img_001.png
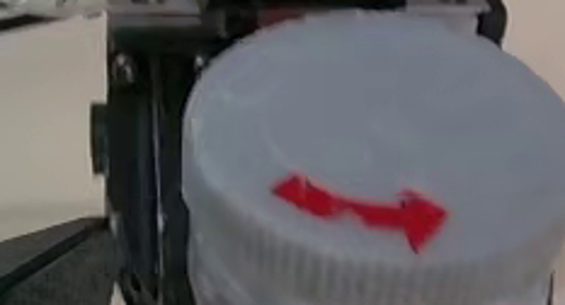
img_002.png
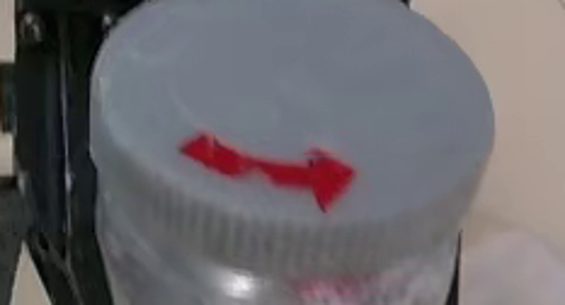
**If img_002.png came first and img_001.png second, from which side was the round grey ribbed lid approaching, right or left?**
left

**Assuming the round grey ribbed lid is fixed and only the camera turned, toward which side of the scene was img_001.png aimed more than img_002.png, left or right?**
left

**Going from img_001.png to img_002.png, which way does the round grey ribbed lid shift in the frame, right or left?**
left

